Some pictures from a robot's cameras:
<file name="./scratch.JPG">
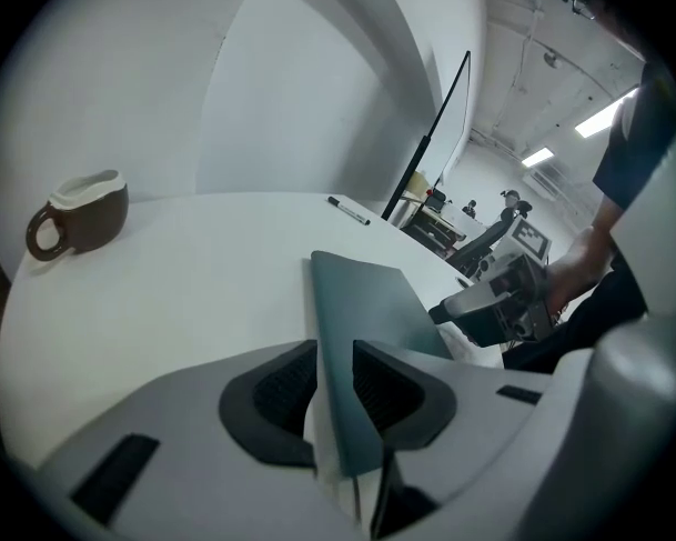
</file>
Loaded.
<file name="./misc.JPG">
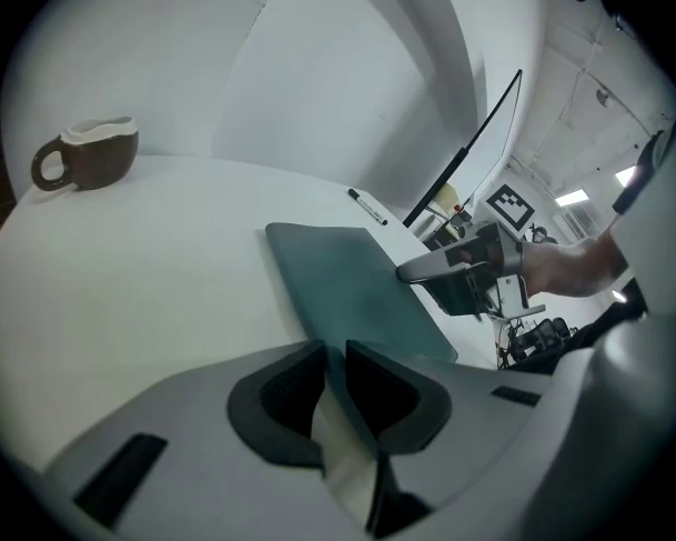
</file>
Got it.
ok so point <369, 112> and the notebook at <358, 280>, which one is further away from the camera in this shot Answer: point <369, 112>
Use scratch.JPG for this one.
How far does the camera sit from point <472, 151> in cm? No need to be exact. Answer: roughly 325cm
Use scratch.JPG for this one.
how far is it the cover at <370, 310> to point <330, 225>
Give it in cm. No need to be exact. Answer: roughly 22cm
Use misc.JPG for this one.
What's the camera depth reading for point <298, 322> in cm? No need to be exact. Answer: roughly 13cm
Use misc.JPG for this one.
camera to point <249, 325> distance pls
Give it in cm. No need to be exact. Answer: roughly 11cm
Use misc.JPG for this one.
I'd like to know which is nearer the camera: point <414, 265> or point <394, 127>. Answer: point <414, 265>
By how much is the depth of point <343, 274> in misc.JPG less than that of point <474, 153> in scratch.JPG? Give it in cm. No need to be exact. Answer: 308cm
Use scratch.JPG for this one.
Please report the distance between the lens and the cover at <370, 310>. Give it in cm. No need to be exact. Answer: roughly 18cm
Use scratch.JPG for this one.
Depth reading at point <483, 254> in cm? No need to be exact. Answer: roughly 87cm
